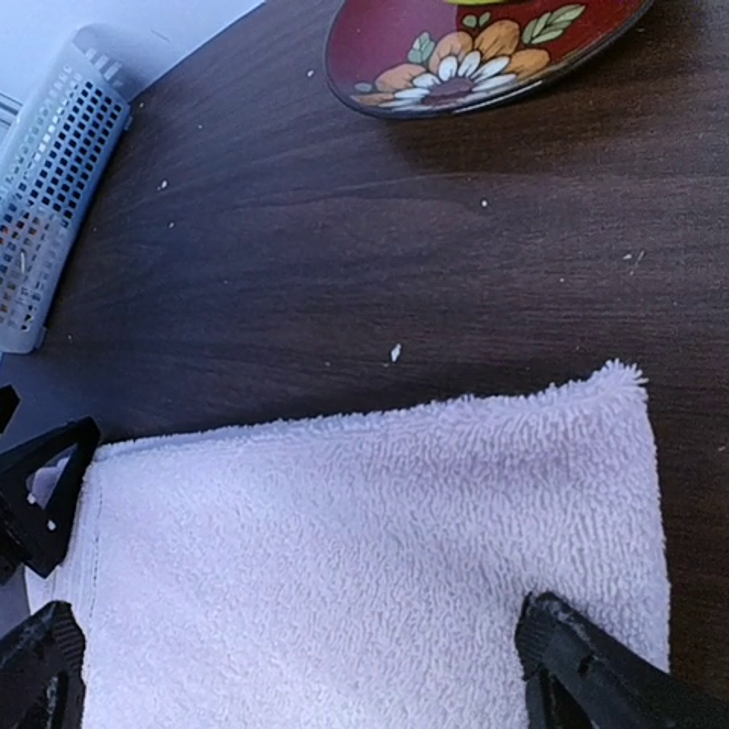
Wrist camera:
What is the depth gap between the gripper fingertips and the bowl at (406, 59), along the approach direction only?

15.0 cm

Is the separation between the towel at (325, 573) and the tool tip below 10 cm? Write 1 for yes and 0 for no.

1

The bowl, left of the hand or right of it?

right

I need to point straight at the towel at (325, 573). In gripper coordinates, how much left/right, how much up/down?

0.7 cm to the right, then 2.4 cm down

